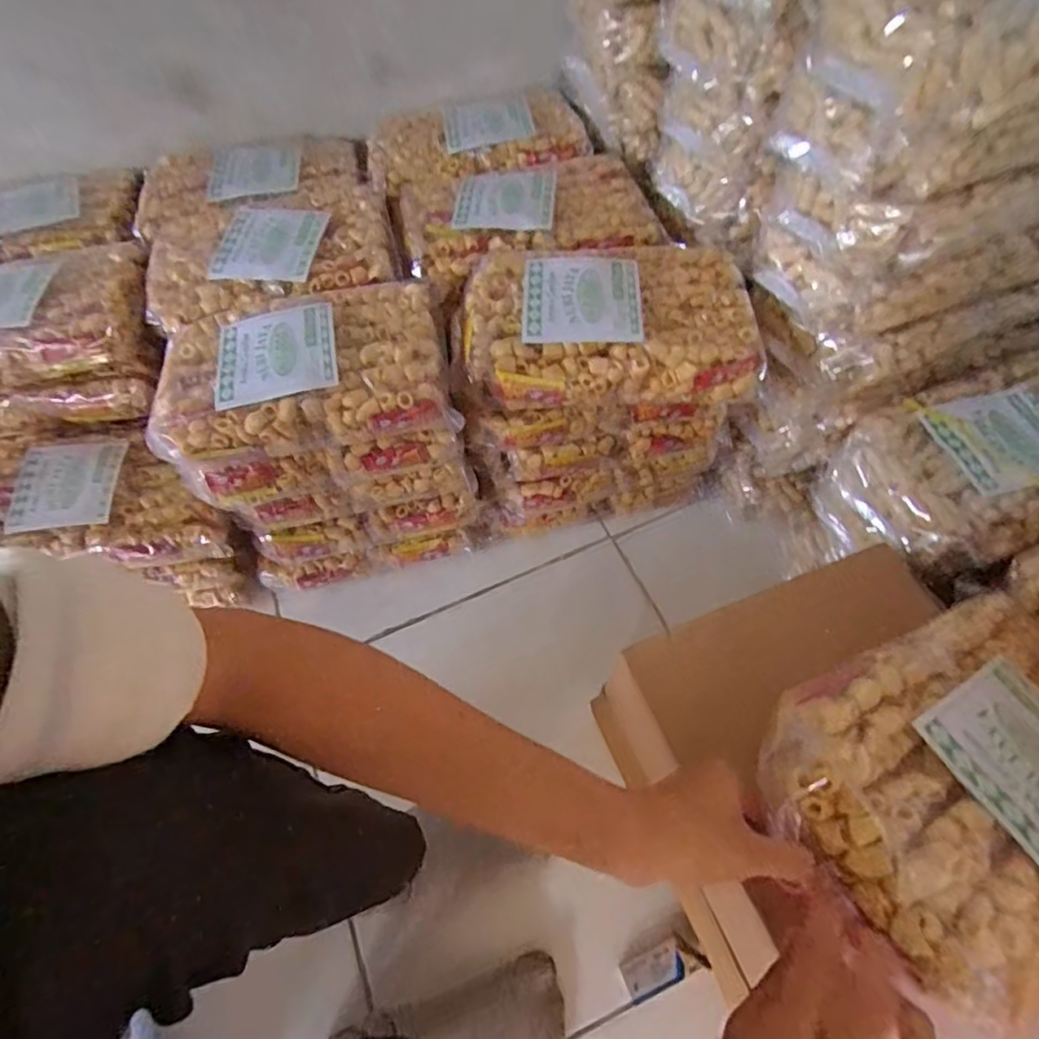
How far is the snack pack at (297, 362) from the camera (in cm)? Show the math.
Endpoints: (152, 407), (444, 354)
Real span ≈ 26.4 cm
Apparent span = √((444 - 152)² + (407 - 354)²) = 297 px
Focal length ≈ 590 px
Distance = focal length × real span / apparent span = 590 × 26.4 / 297 = 52.4 cm
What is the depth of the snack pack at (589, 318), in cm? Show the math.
Endpoints: (451, 333), (757, 322)
Real span ≈ 28.1 cm
Apparent span = √((757 - 451)² + (333 - 322)²) = 306 px
Distance = focal length × real span / apparent span = 590 × 28.1 / 306 = 54.2 cm
